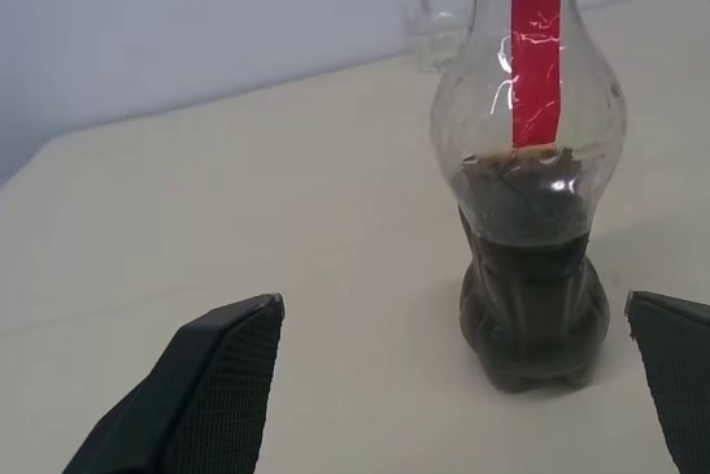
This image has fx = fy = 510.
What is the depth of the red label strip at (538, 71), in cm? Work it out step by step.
Physical size ≈ 1.3 cm
Opposite edges: (512, 71), (560, 71)
Size in the image = 560 - 512 = 48 px
Distance = focal length · physical size / size in the image = 510 · 1.3 / 48 = 13.8 cm
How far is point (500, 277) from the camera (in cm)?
17.3
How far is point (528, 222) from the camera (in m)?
0.156
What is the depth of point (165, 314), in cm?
28.9
